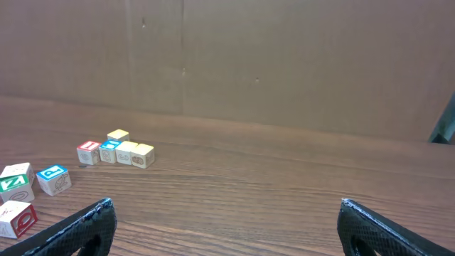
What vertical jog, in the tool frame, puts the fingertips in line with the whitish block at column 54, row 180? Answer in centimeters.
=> The gripper's vertical error to the whitish block at column 54, row 180, expressed in its own frame, is 13.9 centimeters down.
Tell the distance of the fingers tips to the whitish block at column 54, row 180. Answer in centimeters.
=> From the fingertips, the distance to the whitish block at column 54, row 180 comes to 34.8 centimeters.
